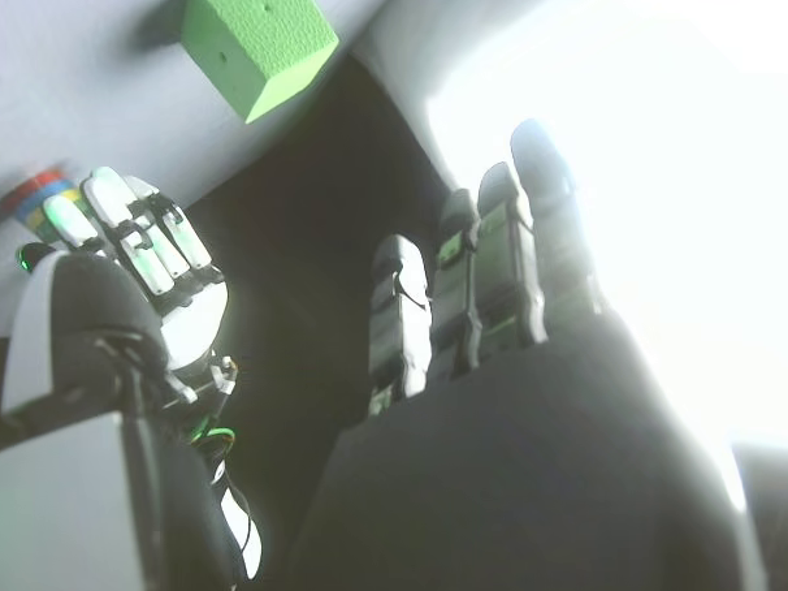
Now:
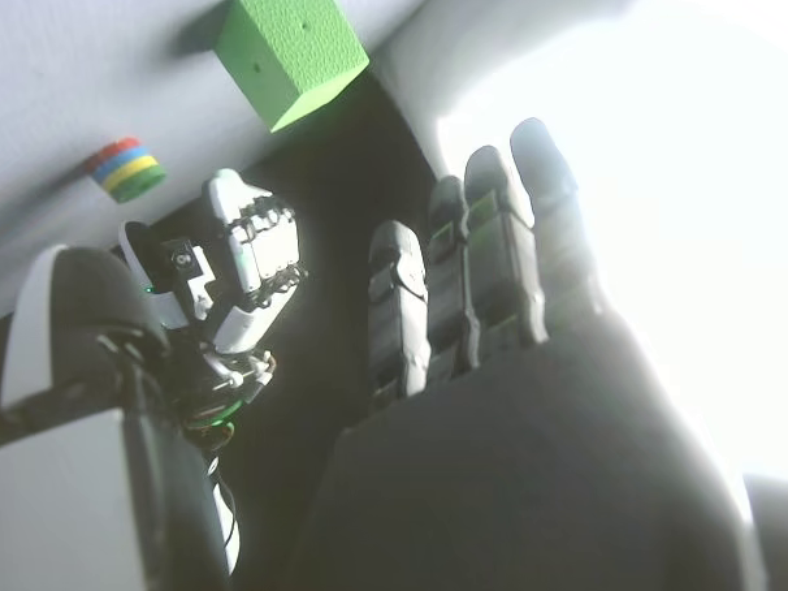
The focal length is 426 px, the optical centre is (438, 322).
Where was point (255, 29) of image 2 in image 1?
[215, 14]
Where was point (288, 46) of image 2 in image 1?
[250, 29]
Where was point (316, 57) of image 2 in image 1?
[282, 40]
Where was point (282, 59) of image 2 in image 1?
[245, 43]
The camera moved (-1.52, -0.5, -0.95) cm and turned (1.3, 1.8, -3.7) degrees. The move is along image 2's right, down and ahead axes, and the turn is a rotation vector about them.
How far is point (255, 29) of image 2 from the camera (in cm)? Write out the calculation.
In image 1: (215, 14)
Lens distortion: small
With the camera's turn undone = (215, 14) rotated by (-1.3, -1.8, 3.7) degrees = (222, 10)
Shift in x = 222 - 255 = -33 px
Pixels from centre = 222 - 438 = -216 px
Depth = (focal length · move right - pixels from centre · move ahead) / shift = (426 · (-1.52) - (-216) · (-0.95)) / (-33) = (-647.52 - 205.2) / (-33) = -852.72 / (-33) = 25.8 cm
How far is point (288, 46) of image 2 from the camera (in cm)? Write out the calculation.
In image 1: (250, 29)
Lens distortion: small
With the camera's turn undone = (250, 29) rotated by (-1.3, -1.8, 3.7) degrees = (256, 27)
Shift in x = 256 - 288 = -32 px
Pixels from centre = 256 - 438 = -182 px
Depth = (focal length · move right - pixels from centre · move ahead) / shift = (426 · (-1.52) - (-182) · (-0.95)) / (-32) = (-647.52 - 172.9) / (-32) = -820.42 / (-32) = 25.6 cm
